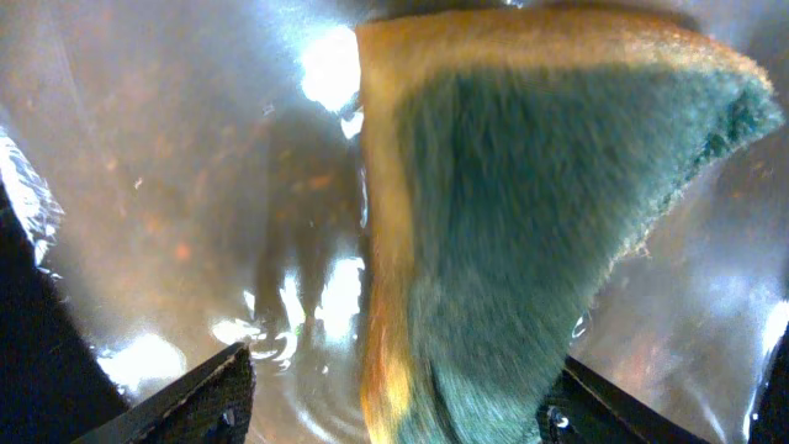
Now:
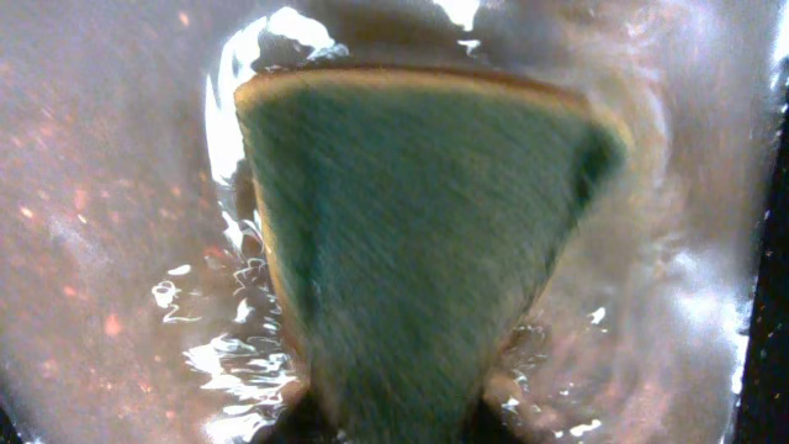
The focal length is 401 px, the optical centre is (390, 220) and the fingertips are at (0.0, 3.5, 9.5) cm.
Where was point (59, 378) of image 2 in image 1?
[132, 293]
